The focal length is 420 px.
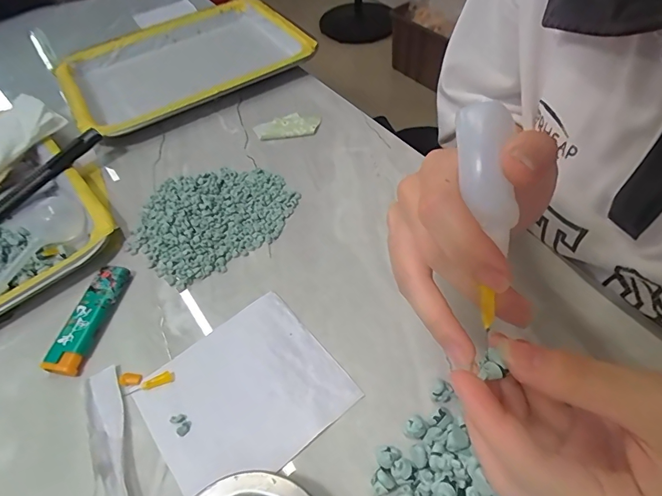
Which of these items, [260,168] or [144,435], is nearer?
[144,435]

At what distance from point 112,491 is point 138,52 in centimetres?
52.1

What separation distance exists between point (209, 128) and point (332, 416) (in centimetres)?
31.3

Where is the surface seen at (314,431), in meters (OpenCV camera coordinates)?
(-0.009, 0.104, 0.240)

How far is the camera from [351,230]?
0.332 metres

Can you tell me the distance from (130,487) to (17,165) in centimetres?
32.8

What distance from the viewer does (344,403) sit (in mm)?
249

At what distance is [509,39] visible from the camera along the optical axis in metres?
0.330

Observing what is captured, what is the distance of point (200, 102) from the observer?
42.9cm

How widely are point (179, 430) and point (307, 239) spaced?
156 mm

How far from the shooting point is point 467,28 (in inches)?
13.79

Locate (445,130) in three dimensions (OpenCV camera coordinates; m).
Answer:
(0.107, -0.110, 0.393)

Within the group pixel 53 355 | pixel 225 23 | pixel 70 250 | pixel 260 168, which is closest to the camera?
pixel 53 355

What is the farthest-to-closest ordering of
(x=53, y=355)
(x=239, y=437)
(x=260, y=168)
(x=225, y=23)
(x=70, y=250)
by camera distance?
(x=225, y=23)
(x=260, y=168)
(x=70, y=250)
(x=53, y=355)
(x=239, y=437)

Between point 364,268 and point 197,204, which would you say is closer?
point 364,268

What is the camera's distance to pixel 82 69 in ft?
1.759

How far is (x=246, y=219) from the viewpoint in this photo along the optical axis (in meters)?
0.340

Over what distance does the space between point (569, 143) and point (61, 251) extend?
36.8 centimetres

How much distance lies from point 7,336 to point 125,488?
6.35 inches

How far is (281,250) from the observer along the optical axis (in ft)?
1.058

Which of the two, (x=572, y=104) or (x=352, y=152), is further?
(x=352, y=152)

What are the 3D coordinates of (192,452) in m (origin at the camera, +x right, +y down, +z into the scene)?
(-0.078, 0.115, 0.238)

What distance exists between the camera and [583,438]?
17.0 centimetres
